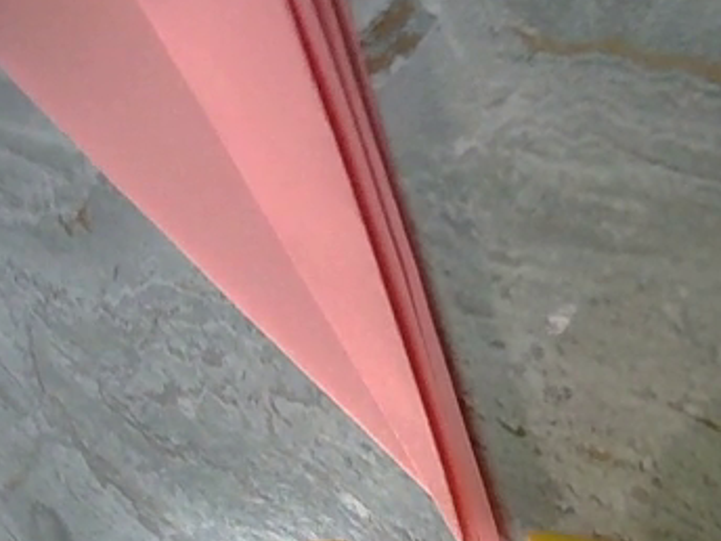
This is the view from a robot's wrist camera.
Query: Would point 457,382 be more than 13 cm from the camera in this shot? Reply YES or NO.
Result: NO
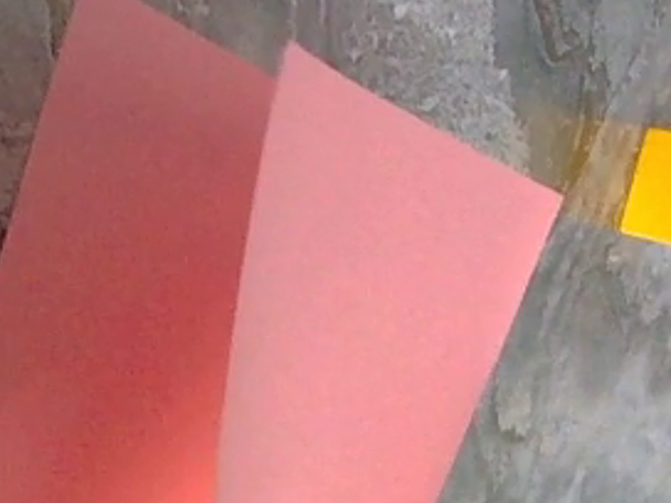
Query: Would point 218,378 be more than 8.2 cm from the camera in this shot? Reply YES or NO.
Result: YES
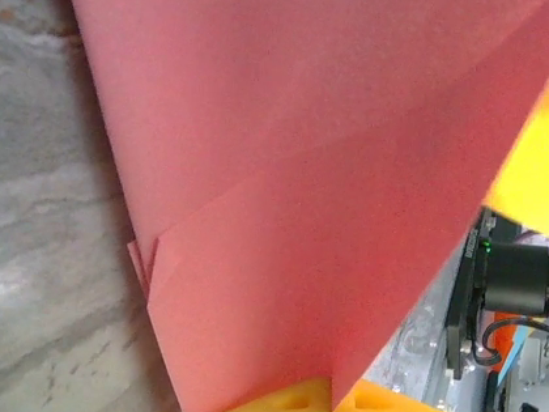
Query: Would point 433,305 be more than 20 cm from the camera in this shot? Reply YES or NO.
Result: YES
